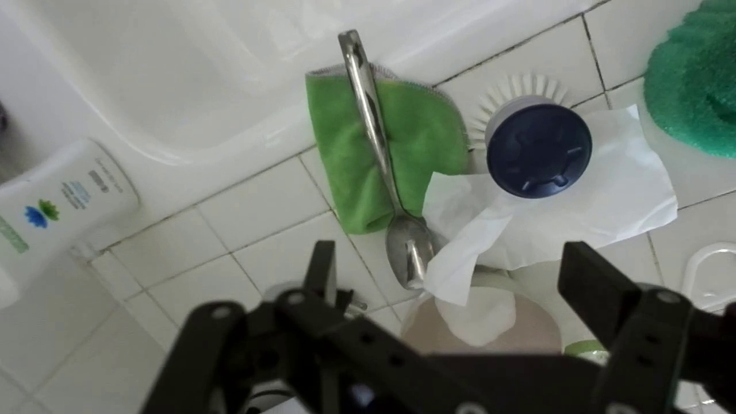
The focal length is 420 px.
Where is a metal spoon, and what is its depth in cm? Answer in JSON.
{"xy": [410, 250], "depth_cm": 33.4}
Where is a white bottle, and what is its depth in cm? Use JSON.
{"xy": [72, 193], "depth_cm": 32.2}
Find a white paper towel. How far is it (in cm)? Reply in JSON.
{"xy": [525, 222], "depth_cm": 31.7}
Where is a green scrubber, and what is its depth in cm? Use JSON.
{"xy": [691, 72], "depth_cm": 24.6}
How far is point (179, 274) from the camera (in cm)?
40.6
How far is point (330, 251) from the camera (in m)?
0.145
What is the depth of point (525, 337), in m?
0.359
